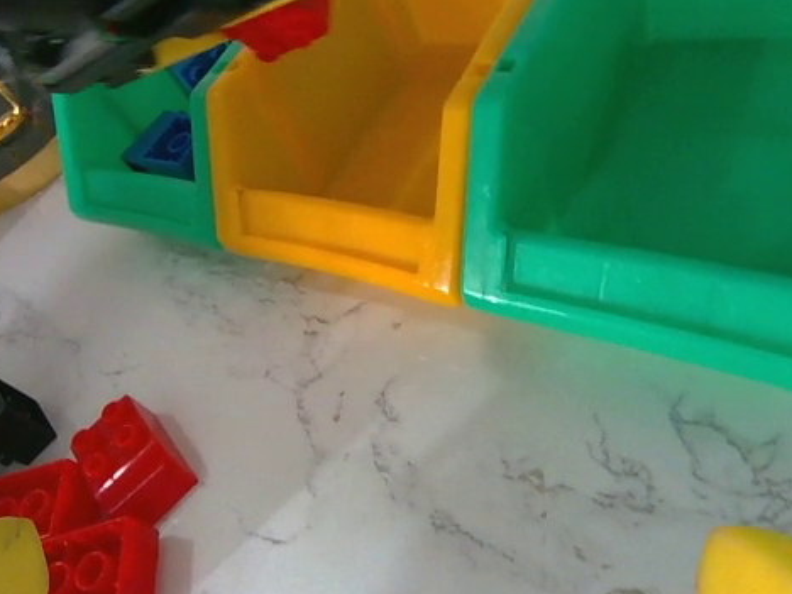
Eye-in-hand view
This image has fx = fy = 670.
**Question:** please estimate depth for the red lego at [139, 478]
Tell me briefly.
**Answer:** 25.4 cm, roughly.

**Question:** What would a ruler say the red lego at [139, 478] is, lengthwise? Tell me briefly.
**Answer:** Roughly 4.8 cm at its longest.

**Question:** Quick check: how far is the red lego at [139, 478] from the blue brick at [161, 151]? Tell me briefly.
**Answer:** They're about 17.1 cm apart.

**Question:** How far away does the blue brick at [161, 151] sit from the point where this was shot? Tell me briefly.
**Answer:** The camera is 34.3 cm from the blue brick at [161, 151].

